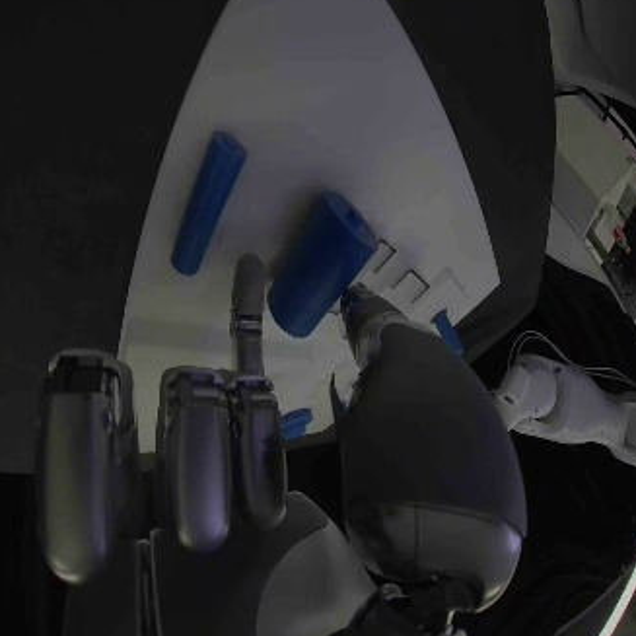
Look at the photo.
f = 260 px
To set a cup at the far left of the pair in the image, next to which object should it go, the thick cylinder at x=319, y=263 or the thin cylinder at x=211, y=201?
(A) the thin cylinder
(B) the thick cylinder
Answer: A
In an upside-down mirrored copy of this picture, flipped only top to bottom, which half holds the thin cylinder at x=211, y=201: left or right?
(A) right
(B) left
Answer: B
